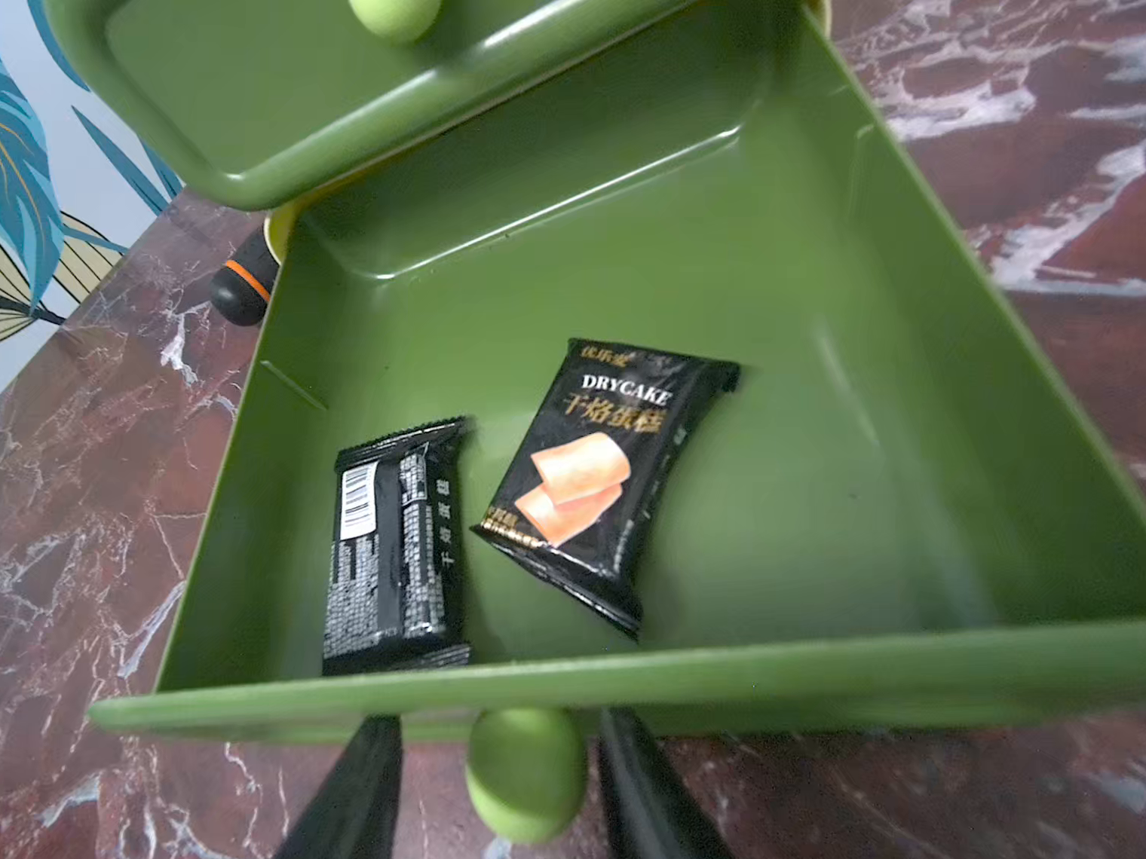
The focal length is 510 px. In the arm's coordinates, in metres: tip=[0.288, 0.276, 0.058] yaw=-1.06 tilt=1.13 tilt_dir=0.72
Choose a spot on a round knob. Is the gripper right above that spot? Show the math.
Round knob: at (522, 774)
Where the gripper would land: (501, 734)
Error right in the image ≈ 0.003 m
Error up in the image ≈ -0.006 m
Image right, in the arm's axes = (cos(yaw), sin(yaw)) = (cos(-1.06), sin(-1.06)) = (0.489, -0.872)
Image up, in the arm's axes = (-sin(yaw), cos(yaw)) = (0.872, 0.489)
Move = error right × image right + error up × image up = 0.003 × (0.489, -0.872) + (-0.006) × (0.872, 0.489) = (-0.004, -0.006) m
Goal = tip + move = (0.288, 0.276) + (-0.004, -0.006) = (0.284, 0.270) m
Distance to move = √((-0.004)² + (-0.006)²) = 0.007 m
Lined up (within 0.02 m)? 0.007 < 0.02, so yes
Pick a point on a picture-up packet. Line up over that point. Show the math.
Picture-up packet: at (601, 477)
Where the gripper would land: (501, 734)
Error right in the image ≈ 0.020 m
Error up in the image ≈ 0.061 m
Image right, in the arm's axes = (cos(yaw), sin(yaw)) = (cos(-1.06), sin(-1.06)) = (0.489, -0.872)
Image up, in the arm's axes = (-sin(yaw), cos(yaw)) = (0.872, 0.489)
Move = error right × image right + error up × image up = 0.020 × (0.489, -0.872) + 0.061 × (0.872, 0.489) = (0.063, 0.012) m
Goal = tip + move = (0.288, 0.276) + (0.063, 0.012) = (0.351, 0.288) m
Distance to move = √(0.063² + 0.012²) = 0.064 m
Lined up already (within 0.02 m)? 0.064 ≥ 0.02, so no
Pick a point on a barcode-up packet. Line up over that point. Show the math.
Barcode-up packet: at (393, 548)
Where the gripper would land: (501, 734)
Error right in the image ≈ -0.048 m
Error up in the image ≈ 0.054 m
Image right, in the arm's axes = (cos(yaw), sin(yaw)) = (cos(-1.06), sin(-1.06)) = (0.489, -0.872)
Image up, in the arm's axes = (-sin(yaw), cos(yaw)) = (0.872, 0.489)
Move = error right × image right + error up × image up = -0.048 × (0.489, -0.872) + 0.054 × (0.872, 0.489) = (0.024, 0.068) m
Goal = tip + move = (0.288, 0.276) + (0.024, 0.068) = (0.312, 0.344) m
Distance to move = √(0.024² + 0.068²) = 0.072 m
Lined up already (within 0.02 m)? 0.072 ≥ 0.02, so no
